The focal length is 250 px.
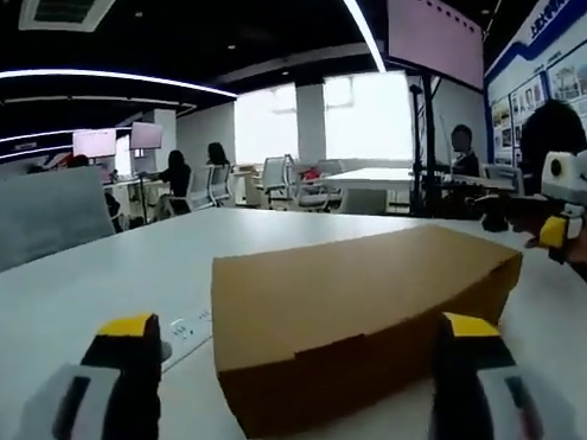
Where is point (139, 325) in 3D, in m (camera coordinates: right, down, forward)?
(-0.063, 0.044, 0.082)

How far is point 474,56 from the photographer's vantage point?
2.314 feet

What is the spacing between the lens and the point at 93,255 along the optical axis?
1.549 feet

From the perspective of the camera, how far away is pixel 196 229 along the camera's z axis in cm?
70.6

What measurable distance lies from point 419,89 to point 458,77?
0.895m

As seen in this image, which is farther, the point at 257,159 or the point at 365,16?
the point at 257,159

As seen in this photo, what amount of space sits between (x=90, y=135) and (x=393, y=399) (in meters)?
3.426

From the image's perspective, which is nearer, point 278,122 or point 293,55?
point 293,55

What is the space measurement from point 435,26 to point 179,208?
2.996 meters

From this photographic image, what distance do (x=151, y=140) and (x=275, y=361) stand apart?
3595 millimetres

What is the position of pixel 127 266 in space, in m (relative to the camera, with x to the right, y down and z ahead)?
(-0.342, 0.099, 0.428)

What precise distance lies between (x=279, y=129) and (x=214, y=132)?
1.517m

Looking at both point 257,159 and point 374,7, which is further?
point 257,159

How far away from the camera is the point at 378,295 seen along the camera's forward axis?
16.3 cm

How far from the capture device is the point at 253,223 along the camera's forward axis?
29.88 inches

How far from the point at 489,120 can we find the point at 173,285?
513.9 cm

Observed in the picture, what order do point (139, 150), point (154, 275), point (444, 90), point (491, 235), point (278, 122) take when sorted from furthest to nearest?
1. point (278, 122)
2. point (444, 90)
3. point (139, 150)
4. point (491, 235)
5. point (154, 275)

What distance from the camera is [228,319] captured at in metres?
0.146

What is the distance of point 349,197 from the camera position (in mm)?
2475

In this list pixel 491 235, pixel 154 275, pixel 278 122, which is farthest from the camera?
pixel 278 122

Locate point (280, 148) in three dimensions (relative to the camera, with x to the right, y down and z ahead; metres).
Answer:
(-0.278, -1.513, 5.179)

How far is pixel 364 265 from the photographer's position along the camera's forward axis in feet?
0.702

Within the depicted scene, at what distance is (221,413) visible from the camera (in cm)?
14.8
